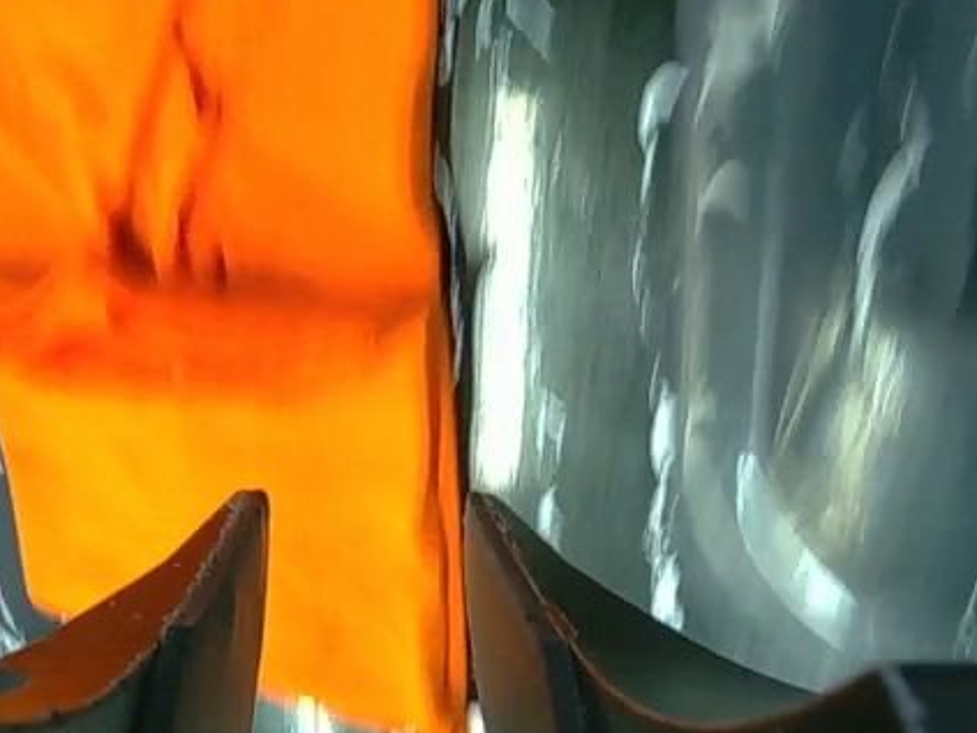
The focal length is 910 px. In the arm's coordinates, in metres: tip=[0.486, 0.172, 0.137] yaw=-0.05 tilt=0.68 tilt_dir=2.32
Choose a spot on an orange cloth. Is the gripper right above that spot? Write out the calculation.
Orange cloth: at (167, 28)
Going straight down, the gripper lands at: (596, 298)
Gap right in the image ≈ -0.132 m
Gap up in the image ≈ 0.069 m
Image right, in the arm's axes = (cos(yaw), sin(yaw)) = (cos(-0.05), sin(-0.05)) = (0.999, -0.050)
Image up, in the arm's axes = (-sin(yaw), cos(yaw)) = (0.050, 0.999)
Move = gap right × image right + gap up × image up = -0.132 × (0.999, -0.050) + 0.069 × (0.050, 0.999) = (-0.128, 0.076) m
Goal = tip + move = (0.486, 0.172) + (-0.128, 0.076) = (0.358, 0.248) m
Length of the move = √((-0.128)² + 0.076²) = 0.149 m
Lined up (within 0.02 m)? 0.149 ≥ 0.02, so no
